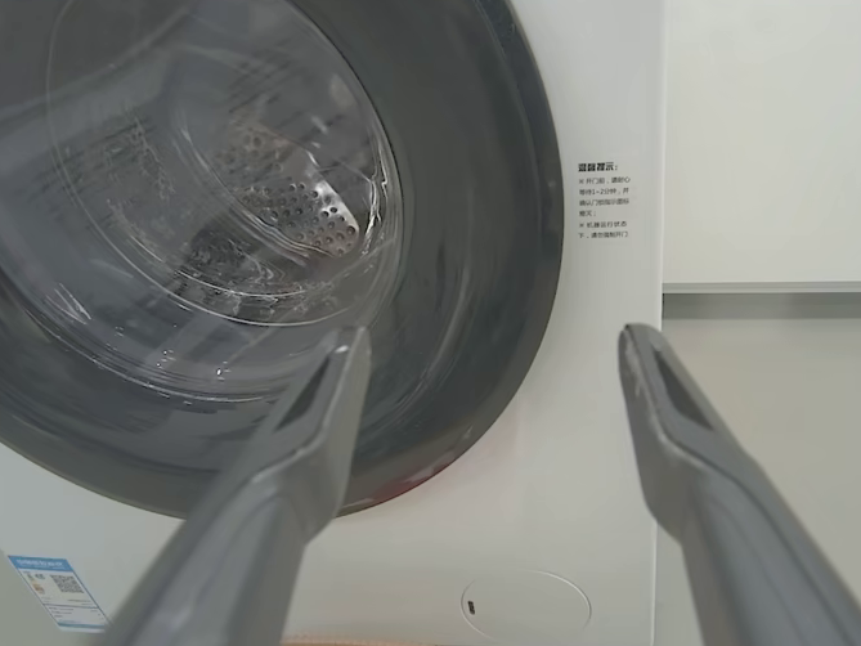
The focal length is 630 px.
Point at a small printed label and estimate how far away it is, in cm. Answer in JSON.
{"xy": [604, 219], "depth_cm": 39.9}
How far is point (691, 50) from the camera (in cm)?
96.3
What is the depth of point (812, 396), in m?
0.973
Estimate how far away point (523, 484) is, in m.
0.500
